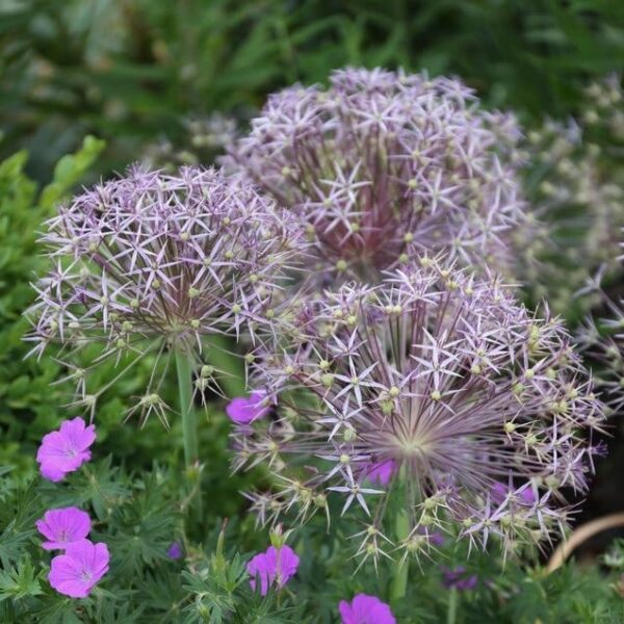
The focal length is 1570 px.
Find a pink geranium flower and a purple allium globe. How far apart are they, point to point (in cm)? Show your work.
Pink geranium flower: at (66, 449), depth ≈ 84.2 cm
Purple allium globe: at (426, 412), depth ≈ 84.5 cm
Difference across the image ≈ 19.5 cm
Depth difference = 84.5 - 84.2 = 0.3 cm
Distance = √(difference across the image² + depth difference²) = √(19.5² + 0.3²) = 19.5 cm
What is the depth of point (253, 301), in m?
0.848
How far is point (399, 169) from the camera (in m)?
0.985
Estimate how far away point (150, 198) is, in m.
0.845
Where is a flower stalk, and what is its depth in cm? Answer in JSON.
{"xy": [187, 418], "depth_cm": 88.7}
